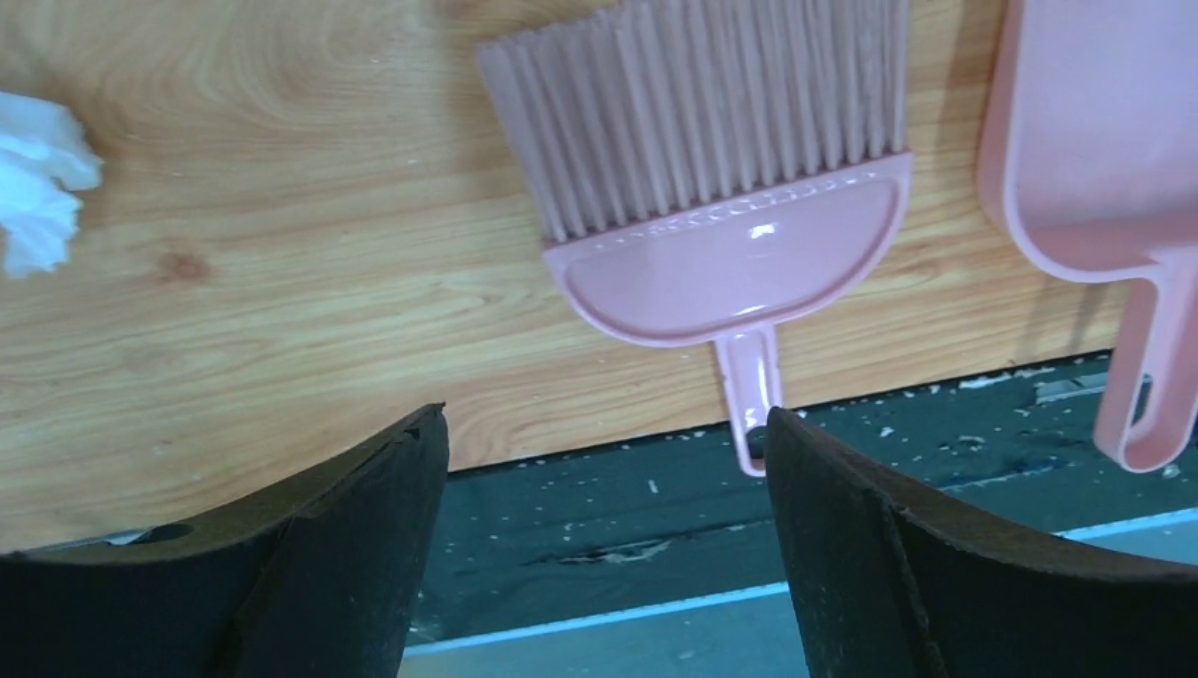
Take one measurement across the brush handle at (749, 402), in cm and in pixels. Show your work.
Real size ~ 2.2 cm
Opposite edges: (728, 407), (781, 397)
Size in the image = sqrt((781 - 728)**2 + (407 - 397)**2) = 54 px
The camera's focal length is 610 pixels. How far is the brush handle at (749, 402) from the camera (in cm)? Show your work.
Distance = focal length * real size / size in the image = 610 * 2.2 / 54 = 24.9 cm
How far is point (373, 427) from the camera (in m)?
0.249
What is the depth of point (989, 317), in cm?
23.9
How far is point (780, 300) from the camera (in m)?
0.225
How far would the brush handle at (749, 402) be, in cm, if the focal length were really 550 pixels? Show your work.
Distance = focal length * real size / size in the image = 550 * 2.2 / 54 = 22.4 cm
